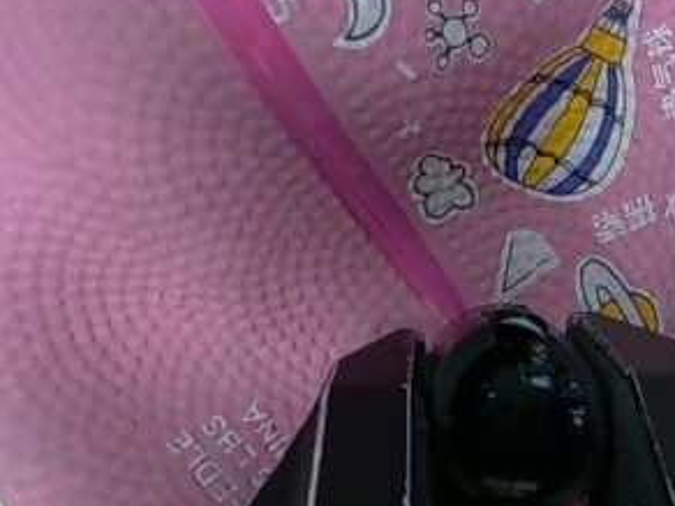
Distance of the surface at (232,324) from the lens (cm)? Around 10 centimeters
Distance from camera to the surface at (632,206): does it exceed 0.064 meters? Yes
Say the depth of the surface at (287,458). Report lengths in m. Around 0.07 meters
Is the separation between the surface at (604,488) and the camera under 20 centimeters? Yes
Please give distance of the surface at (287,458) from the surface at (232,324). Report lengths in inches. Around 1 inch
